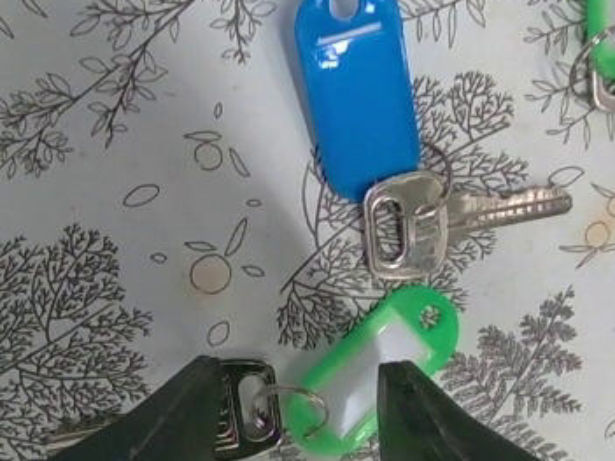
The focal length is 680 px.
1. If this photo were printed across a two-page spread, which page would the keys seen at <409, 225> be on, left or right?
right
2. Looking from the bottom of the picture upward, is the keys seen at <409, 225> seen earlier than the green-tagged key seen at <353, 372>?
no
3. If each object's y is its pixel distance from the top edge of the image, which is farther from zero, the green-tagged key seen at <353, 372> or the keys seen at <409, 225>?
the green-tagged key
